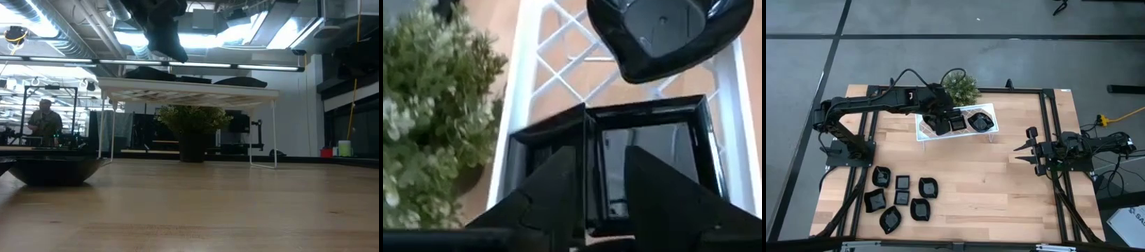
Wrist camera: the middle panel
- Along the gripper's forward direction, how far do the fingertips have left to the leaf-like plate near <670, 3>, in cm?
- That'd be 10.0 cm.
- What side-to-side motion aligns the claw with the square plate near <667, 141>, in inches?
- It comes to 1.5 in right.
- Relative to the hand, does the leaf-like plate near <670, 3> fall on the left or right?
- Hmm, right.
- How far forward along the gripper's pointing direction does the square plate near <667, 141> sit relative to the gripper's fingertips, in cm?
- About 5.6 cm, forward only.
